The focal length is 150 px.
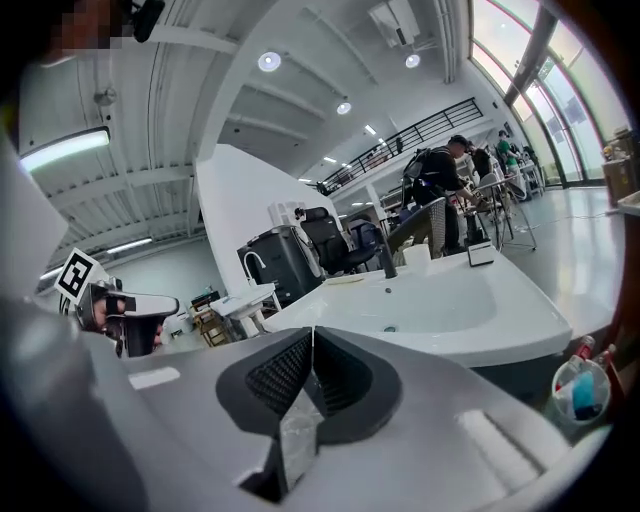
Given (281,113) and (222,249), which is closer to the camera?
(222,249)

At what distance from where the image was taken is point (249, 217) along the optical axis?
281.6 cm

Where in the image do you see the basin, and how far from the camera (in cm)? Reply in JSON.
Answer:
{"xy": [451, 299], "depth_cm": 24.8}

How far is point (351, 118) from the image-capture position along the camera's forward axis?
463.6cm

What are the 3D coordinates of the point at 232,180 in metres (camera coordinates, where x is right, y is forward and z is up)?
(-1.716, 2.691, 1.463)

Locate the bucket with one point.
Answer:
(581, 391)

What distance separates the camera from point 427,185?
4.640 ft

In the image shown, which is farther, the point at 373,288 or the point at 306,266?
the point at 306,266

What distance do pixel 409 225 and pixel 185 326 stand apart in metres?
5.337

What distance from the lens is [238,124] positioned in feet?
13.226

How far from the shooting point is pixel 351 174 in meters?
6.043

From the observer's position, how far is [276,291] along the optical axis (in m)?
1.750

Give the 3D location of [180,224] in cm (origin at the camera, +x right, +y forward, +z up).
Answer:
(-359.1, 316.2, 72.6)

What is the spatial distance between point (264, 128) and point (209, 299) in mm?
6168

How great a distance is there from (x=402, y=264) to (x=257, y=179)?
3.488 meters

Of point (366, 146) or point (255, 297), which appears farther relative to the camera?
point (366, 146)

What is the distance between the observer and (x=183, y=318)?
3230 millimetres

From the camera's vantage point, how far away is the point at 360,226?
1731mm

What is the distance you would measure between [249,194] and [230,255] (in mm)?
1829
